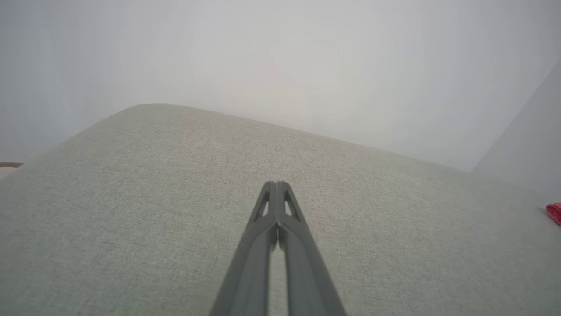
Depth-wise, pixel (x=147, y=186) or pixel (x=383, y=47): which comes first?
Answer:
pixel (x=147, y=186)
Pixel (x=337, y=35) vs pixel (x=162, y=280): is the first one nearer the camera?
Answer:
no
I need to know: is pixel (x=424, y=177) over 70 cm from the camera?
Answer:
no
How far apart, point to point, are pixel (x=259, y=156) and pixel (x=424, y=177)?
Answer:
30.9 cm
Give me the range from the camera to pixel (x=374, y=199).
Answer:
30.4 cm
What distance is pixel (x=259, y=156) from the camera at?
Answer:
34.8 cm
In three-dimensional space, how far apart are pixel (x=337, y=35) and pixel (x=374, y=199)?
Answer:
43.8 cm
If you measured straight from pixel (x=147, y=186) to pixel (x=162, y=280) with a ruler, what would you get?
Answer:
11.6 cm
